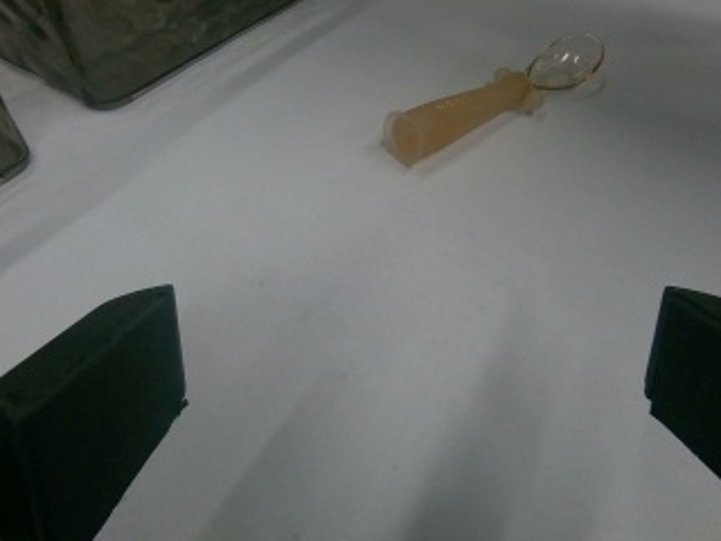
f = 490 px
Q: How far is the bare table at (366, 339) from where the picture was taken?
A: The bare table at (366, 339) has a depth from the camera of 5.6 in.
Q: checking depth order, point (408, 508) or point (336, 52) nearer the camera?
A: Looking at point (408, 508) and point (336, 52), the camera sits closer to point (408, 508).
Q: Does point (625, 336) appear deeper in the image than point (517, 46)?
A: no
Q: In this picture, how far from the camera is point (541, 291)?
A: As far as I can tell, point (541, 291) is 6.3 in from the camera.
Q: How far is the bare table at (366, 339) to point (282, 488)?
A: Measured in 3D, the distance from the bare table at (366, 339) to point (282, 488) is 1.8 in.
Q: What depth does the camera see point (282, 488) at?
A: The camera is separated from point (282, 488) by 4.5 in.
